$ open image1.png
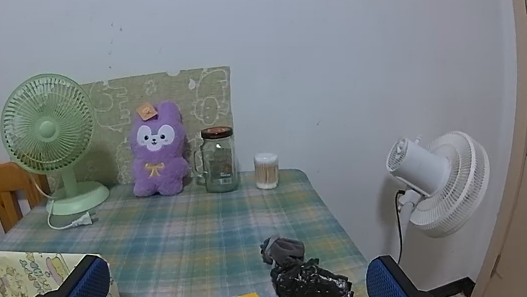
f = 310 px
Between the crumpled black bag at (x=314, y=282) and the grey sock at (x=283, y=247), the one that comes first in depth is the crumpled black bag.
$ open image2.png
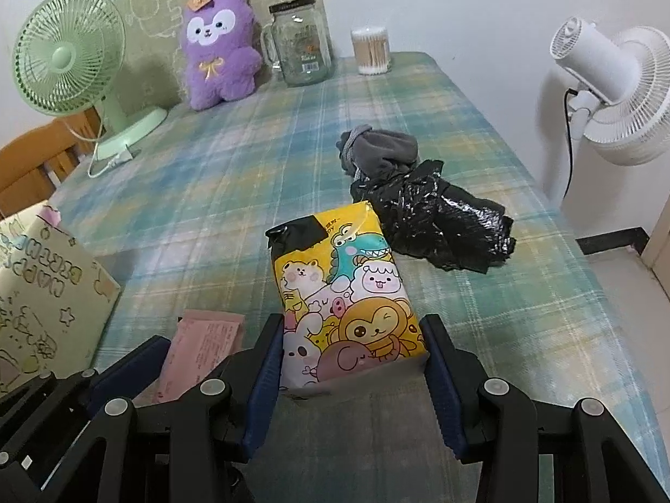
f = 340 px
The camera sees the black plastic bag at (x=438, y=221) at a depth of 7.1 inches.
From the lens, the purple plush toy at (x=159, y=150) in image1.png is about 27.1 inches away.
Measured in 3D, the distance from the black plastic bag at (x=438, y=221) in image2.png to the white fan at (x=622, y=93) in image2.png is 20.4 inches.
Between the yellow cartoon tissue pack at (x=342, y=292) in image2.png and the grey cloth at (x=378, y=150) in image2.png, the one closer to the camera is the yellow cartoon tissue pack.
